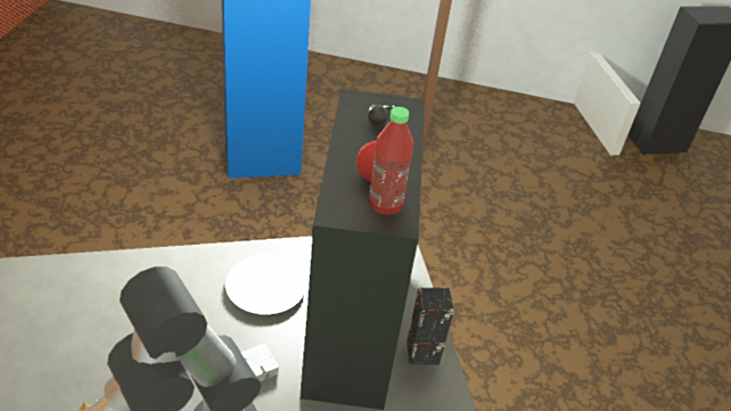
please estimate depth for the plate at (265, 284)
[m] Reply in plain English.
Answer: It's roughly 1.93 m from the lens.
Let me know how far beyond the spot at (131, 402) the spot at (218, 296) sits along the viewing direction. [m] Reply in plain English.
Answer: The spot at (218, 296) sits 0.66 m further back.
Estimate the distance that separates the ball at (377, 115) and the plate at (265, 284). [m] Reply in plain English.
Answer: Straight line: 0.61 m.
What's the depth of the box at (429, 326) in this frame in m? Reply in plain English.
Answer: It's roughly 1.70 m from the lens.
From the camera, how far is the bottle at (392, 164) in m? Reply in plain English.
Answer: The bottle at (392, 164) sits about 1.30 m away.
If you measured from the camera, how much farther would the spot at (300, 10) be than the ball at (377, 115) in m? Reply in plain English.
Answer: The spot at (300, 10) is 1.31 m farther back.
Tell me which of the spot at (330, 307) and the spot at (565, 344) is more distant from the lens. Reply in plain English.
Answer: The spot at (565, 344) lies farther out.
